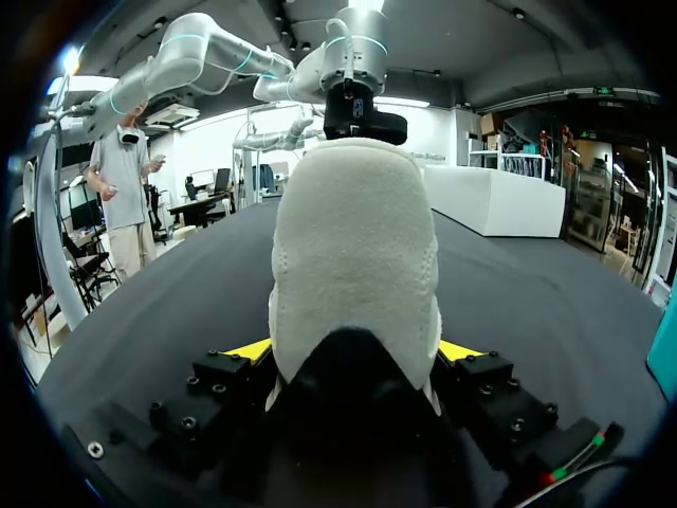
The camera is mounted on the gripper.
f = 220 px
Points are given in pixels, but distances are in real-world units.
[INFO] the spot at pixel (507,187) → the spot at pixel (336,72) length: 38.1 cm
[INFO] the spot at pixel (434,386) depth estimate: 8.4 cm
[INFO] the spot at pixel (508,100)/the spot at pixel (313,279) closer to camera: The spot at pixel (313,279)
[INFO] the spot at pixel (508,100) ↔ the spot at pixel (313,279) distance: 508.1 cm
